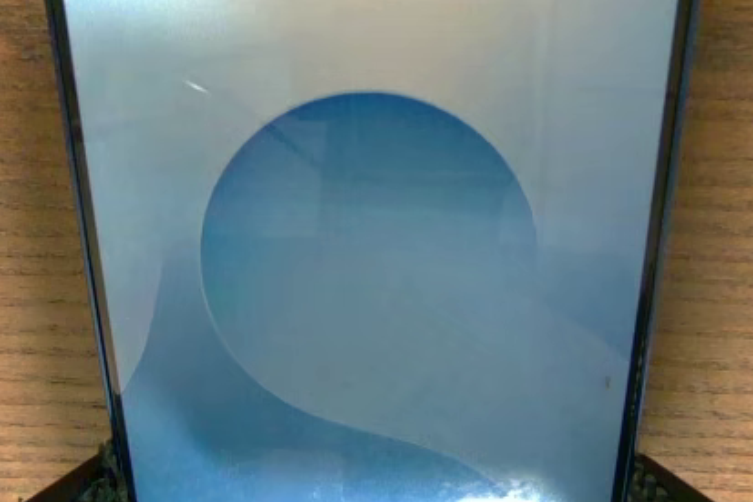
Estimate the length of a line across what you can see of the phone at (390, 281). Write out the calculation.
Actual span ~ 8.0 cm
Edge pixels: (90, 281), (655, 281)
Span in pixels = 655 - 90 = 565 px
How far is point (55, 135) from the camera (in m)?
0.082
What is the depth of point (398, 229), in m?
0.079
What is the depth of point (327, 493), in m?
0.090
